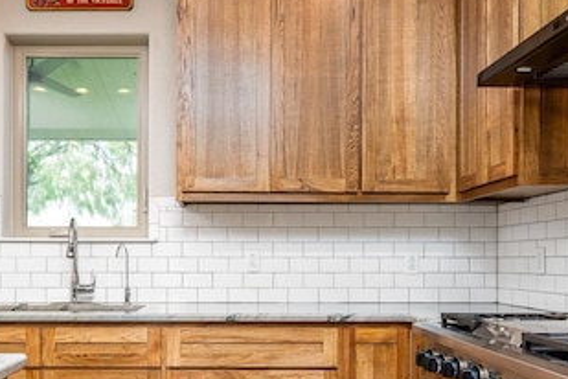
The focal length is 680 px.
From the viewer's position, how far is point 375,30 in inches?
120

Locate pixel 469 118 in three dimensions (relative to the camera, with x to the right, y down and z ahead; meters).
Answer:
(0.77, -0.29, 2.87)

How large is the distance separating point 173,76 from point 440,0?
1279 millimetres

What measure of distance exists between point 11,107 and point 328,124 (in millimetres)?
1622

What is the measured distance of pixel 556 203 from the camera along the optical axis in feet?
9.12

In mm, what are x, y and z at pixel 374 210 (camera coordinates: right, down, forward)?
(438, 109, 3322)

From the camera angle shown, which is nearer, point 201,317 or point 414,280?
point 201,317

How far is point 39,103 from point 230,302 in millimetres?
1420

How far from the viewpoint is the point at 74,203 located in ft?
11.2

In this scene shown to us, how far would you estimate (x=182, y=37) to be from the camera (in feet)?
9.84

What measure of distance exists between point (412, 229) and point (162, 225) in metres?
1.22

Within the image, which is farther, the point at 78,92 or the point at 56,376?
the point at 78,92

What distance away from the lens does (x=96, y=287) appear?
10.7 ft

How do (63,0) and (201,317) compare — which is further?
(63,0)

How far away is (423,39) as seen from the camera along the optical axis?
10.1 ft

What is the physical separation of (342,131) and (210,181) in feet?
2.02

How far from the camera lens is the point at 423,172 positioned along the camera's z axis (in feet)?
9.92

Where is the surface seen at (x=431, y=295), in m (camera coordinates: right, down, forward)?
(0.72, 0.52, 3.30)

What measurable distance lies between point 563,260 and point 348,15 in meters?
1.37

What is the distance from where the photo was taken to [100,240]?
3.28 meters

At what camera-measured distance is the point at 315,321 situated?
8.81 feet
